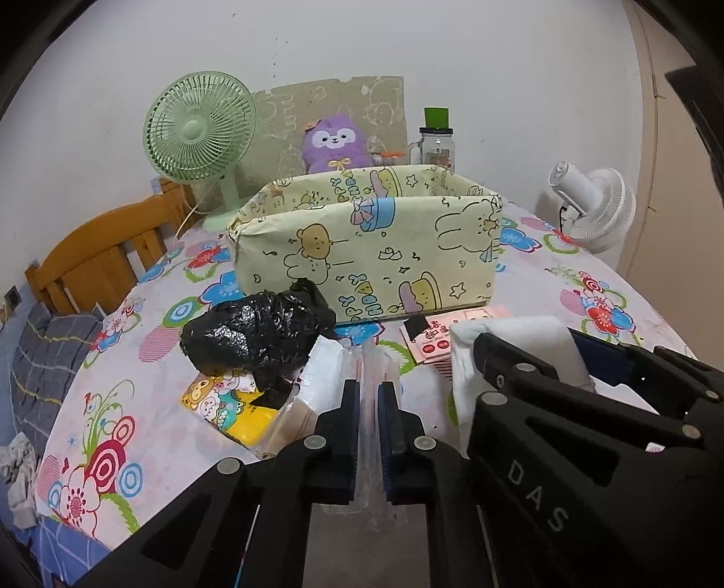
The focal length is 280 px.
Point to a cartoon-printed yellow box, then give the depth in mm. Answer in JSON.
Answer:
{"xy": [375, 253], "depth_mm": 181}

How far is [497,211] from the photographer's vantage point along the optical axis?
0.169m

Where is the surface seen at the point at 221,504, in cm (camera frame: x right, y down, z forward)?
(-3.3, 4.3, 4.7)

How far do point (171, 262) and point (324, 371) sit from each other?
40.9 cm

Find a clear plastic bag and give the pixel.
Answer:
(368, 366)

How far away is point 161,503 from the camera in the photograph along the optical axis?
0.107 m

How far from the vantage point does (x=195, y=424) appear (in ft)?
0.514

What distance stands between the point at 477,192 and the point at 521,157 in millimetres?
677

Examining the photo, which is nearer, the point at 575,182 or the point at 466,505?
the point at 466,505

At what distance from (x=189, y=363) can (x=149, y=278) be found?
271 millimetres

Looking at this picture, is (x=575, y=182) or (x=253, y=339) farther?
(x=575, y=182)

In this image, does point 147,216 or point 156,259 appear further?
point 156,259

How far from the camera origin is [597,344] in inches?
3.92

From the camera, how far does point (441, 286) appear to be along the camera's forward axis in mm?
202

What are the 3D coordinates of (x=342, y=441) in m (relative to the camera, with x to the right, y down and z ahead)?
(-0.007, 0.037, 0.076)

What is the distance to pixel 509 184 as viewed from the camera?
0.678m

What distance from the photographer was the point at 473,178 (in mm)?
662

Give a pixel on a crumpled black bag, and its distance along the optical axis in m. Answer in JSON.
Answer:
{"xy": [263, 334], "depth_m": 0.152}

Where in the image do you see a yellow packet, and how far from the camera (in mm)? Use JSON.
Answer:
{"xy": [226, 402], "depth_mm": 143}

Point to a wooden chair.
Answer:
(100, 258)

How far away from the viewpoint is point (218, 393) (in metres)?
0.149

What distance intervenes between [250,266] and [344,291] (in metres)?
0.068

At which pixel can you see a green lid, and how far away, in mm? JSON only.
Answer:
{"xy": [436, 117], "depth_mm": 447}
